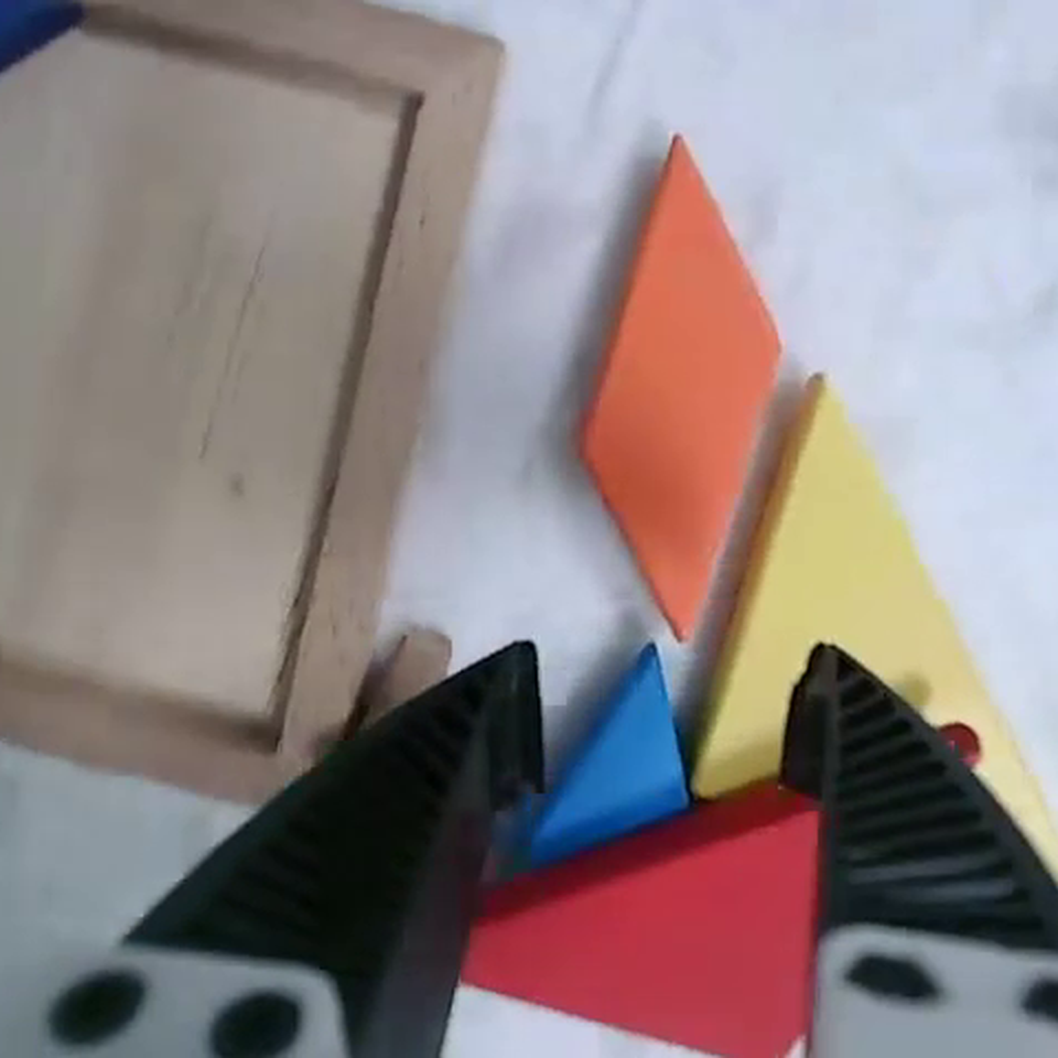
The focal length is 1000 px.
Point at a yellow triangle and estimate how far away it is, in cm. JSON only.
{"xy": [843, 583], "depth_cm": 15.9}
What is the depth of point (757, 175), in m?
0.161
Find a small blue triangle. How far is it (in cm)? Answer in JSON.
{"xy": [609, 768], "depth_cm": 16.3}
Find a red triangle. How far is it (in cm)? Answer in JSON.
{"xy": [633, 937], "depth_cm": 16.0}
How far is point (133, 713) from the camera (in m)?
0.168
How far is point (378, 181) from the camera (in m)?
0.159
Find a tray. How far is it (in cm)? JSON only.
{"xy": [417, 331], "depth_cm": 16.3}
